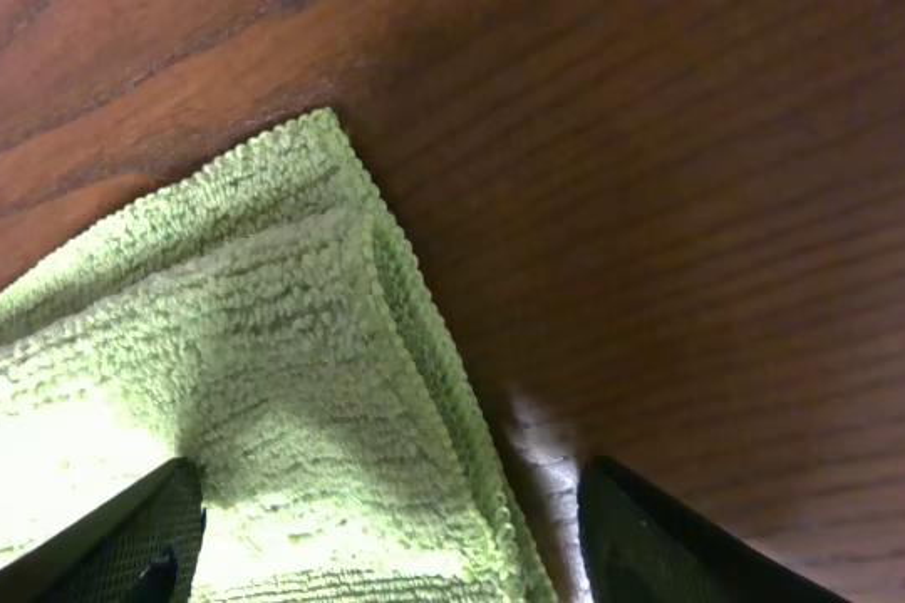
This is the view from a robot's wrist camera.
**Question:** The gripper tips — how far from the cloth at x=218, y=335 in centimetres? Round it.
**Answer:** Around 4 centimetres

